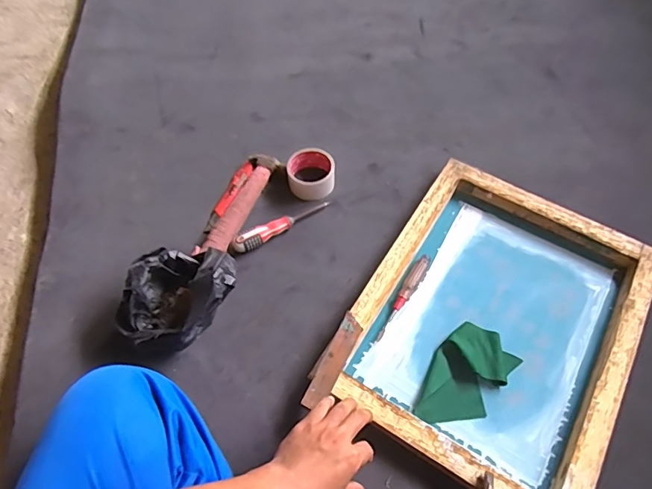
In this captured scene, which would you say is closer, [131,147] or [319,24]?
[131,147]

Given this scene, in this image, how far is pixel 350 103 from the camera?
95.3cm

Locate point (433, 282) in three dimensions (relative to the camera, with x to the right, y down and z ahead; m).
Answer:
(0.174, 0.062, 0.748)

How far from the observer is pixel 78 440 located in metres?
0.471

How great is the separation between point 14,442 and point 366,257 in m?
0.566

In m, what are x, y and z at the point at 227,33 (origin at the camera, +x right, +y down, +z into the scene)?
(-0.228, -0.487, 1.066)

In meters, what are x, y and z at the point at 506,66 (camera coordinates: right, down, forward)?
(0.387, -0.381, 0.991)

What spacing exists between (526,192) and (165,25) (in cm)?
87.6

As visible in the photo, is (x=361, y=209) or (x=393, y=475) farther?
(x=361, y=209)

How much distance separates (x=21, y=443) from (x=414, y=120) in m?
0.841

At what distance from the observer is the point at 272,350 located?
0.702 meters

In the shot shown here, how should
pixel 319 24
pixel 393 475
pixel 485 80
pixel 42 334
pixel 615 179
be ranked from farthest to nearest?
pixel 319 24 > pixel 485 80 > pixel 615 179 > pixel 42 334 > pixel 393 475

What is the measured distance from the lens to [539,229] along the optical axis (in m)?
0.799

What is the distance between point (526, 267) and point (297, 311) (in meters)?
0.380

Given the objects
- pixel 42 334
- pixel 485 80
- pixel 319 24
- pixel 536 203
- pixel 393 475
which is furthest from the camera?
pixel 319 24

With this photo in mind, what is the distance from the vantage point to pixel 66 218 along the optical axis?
0.808m

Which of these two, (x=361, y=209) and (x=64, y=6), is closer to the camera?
(x=361, y=209)

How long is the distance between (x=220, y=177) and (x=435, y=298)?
0.445 metres

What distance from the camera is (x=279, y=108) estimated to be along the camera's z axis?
37.41 inches

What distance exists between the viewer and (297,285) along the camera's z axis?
0.752 metres

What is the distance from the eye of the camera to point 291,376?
680mm

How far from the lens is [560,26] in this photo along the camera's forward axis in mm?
1028

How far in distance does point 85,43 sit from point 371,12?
2.142ft
